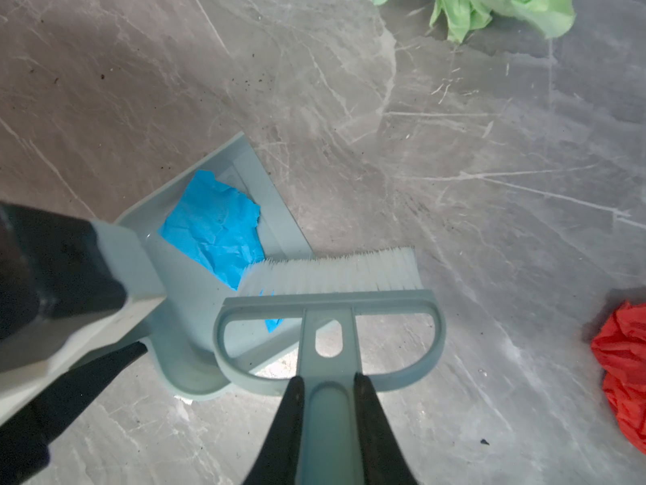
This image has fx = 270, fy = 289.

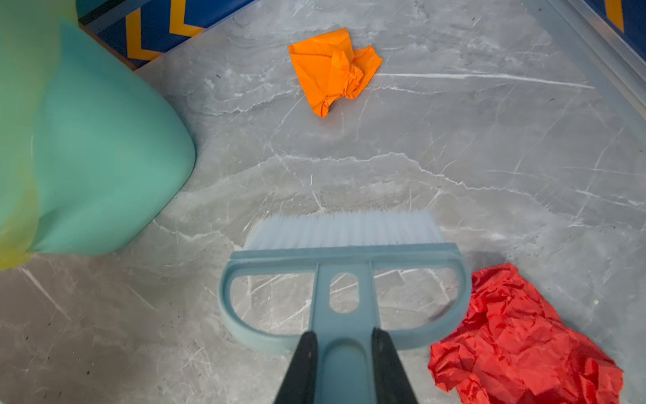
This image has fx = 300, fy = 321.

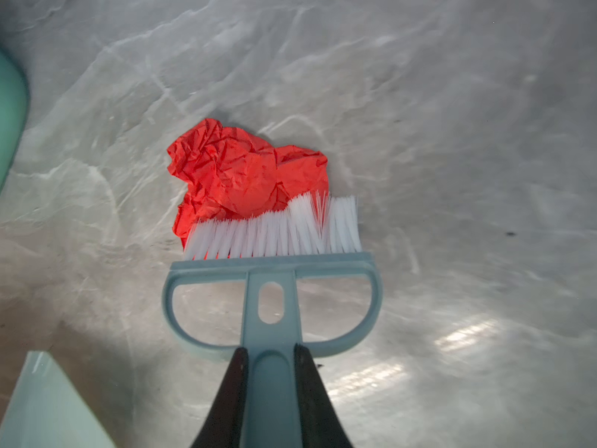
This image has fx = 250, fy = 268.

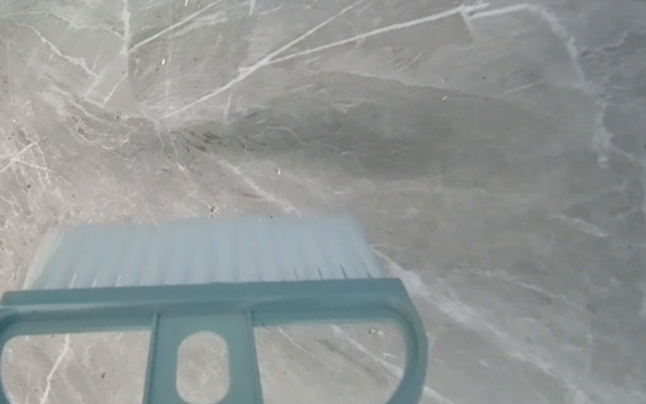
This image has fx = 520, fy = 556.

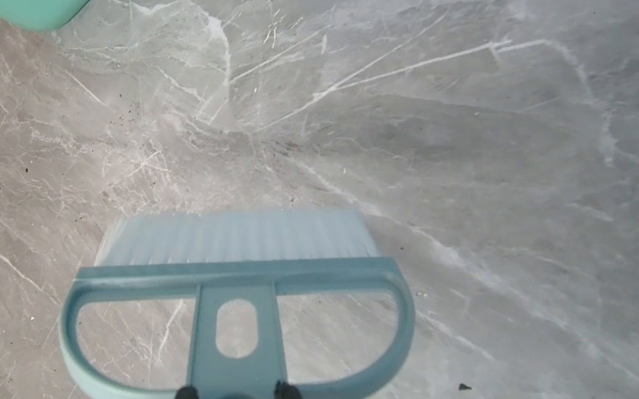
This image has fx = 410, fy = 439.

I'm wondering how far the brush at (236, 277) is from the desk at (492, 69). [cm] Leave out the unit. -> 16.6
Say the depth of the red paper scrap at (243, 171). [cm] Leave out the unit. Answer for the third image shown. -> 16.6
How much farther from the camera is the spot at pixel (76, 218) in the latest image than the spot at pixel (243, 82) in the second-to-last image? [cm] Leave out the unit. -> 6.5
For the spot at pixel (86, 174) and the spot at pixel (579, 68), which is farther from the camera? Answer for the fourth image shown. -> spot at pixel (86, 174)
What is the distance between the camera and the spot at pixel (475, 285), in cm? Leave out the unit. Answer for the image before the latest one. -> 20.4
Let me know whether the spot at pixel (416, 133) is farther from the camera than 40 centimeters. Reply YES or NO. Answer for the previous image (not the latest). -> NO
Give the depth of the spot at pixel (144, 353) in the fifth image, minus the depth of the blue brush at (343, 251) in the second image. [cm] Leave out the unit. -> 13.7
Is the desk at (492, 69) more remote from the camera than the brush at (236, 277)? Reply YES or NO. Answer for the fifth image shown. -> YES
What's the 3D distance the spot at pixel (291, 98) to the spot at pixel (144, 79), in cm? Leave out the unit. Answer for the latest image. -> 12.3
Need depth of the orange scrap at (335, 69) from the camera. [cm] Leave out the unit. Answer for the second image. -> 32.3
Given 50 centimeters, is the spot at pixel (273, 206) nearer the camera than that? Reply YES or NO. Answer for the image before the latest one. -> YES
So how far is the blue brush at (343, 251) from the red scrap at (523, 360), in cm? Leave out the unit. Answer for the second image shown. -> 17.3
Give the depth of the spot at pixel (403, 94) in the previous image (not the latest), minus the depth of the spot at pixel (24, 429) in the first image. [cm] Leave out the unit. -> 10.5
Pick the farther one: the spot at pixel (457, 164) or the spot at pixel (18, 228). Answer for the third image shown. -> spot at pixel (18, 228)
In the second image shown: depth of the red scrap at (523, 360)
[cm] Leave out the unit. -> 20.4
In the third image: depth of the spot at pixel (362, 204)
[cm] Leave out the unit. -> 15.7
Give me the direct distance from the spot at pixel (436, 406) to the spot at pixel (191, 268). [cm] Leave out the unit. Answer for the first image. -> 18.2
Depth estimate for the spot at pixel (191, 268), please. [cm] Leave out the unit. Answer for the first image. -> 19.2
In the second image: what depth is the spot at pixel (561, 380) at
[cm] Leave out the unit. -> 19.7
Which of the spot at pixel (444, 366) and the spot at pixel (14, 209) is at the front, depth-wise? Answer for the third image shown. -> spot at pixel (444, 366)
